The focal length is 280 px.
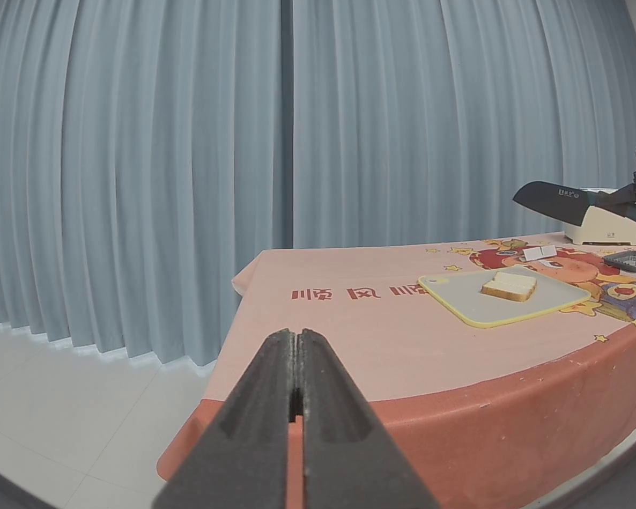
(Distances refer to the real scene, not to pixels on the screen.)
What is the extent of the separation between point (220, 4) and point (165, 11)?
27.3cm

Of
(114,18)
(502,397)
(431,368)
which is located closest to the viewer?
(502,397)

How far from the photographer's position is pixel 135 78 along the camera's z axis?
0.977 metres

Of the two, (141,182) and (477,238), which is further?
(477,238)

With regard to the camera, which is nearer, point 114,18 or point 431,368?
point 431,368

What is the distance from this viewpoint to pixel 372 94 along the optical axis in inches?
44.89

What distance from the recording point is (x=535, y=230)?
4.537 ft

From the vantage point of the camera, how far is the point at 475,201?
1.315 m

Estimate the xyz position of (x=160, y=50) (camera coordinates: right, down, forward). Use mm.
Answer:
(-716, -907, 924)

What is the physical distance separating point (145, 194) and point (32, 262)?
87.9 cm

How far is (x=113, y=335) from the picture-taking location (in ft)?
4.183

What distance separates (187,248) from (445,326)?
1.124m

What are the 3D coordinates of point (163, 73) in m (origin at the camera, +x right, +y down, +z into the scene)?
(-0.703, -0.801, 0.976)

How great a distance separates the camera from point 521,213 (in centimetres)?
133.6

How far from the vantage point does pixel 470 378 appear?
9.91 inches

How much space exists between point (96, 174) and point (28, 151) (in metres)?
0.517

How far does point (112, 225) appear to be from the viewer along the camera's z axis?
3.689 feet

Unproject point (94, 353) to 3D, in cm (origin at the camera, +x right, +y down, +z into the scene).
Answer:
(-119.6, 61.6, 125.7)

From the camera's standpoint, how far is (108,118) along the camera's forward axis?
3.272 ft

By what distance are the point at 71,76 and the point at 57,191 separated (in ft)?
2.015

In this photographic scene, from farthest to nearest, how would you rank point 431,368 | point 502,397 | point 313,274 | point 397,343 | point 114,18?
point 114,18 → point 313,274 → point 397,343 → point 431,368 → point 502,397

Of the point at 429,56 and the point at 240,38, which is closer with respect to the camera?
the point at 240,38

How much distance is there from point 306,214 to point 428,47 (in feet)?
3.352
